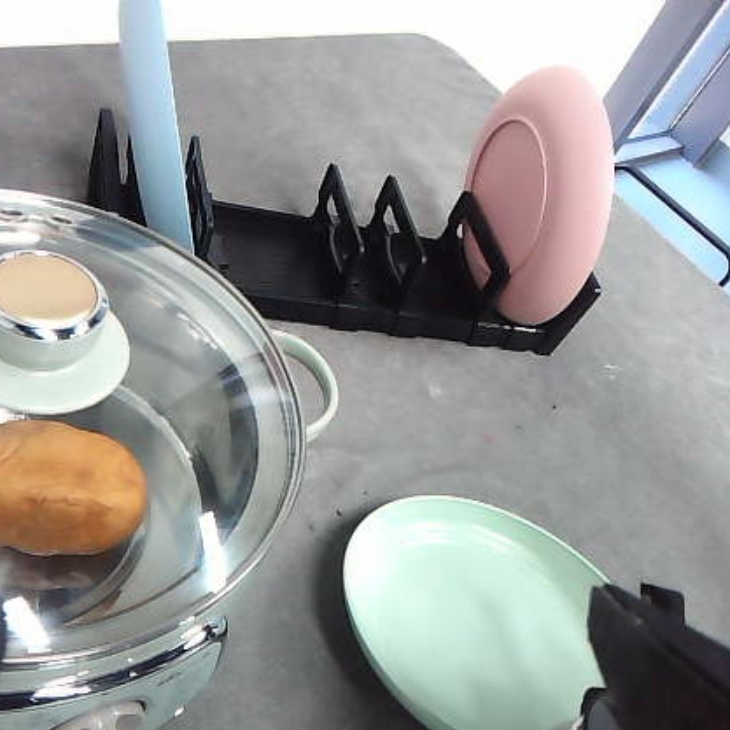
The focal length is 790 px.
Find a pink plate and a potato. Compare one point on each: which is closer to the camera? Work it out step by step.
Pink plate: pixel (541, 195), depth ≈ 58.9 cm
Potato: pixel (39, 489), depth ≈ 35.2 cm
Compare the depths: 35.2 < 58.9
Answer: potato
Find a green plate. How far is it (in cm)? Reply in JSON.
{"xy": [471, 620], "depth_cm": 50.3}
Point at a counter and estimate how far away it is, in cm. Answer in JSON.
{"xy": [463, 422], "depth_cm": 62.5}
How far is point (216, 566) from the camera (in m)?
0.320
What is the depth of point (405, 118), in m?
0.918
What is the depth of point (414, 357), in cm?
65.5
